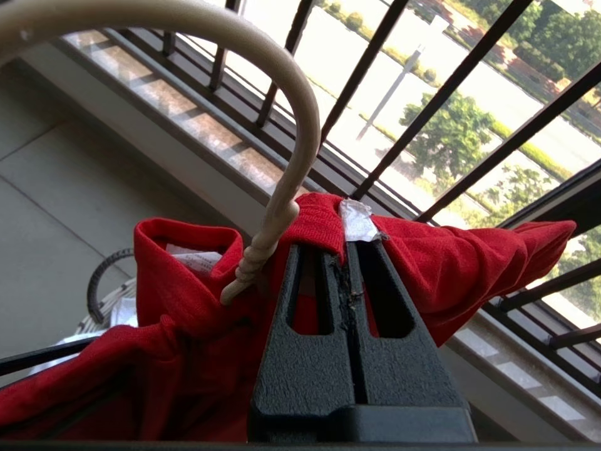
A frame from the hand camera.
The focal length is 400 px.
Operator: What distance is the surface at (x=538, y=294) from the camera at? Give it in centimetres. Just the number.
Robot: 77.6
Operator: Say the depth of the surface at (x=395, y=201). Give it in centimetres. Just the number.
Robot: 85.8
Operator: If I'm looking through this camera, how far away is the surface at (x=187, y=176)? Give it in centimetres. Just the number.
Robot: 100.3
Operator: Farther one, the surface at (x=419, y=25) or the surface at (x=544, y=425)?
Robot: surface at (x=544, y=425)
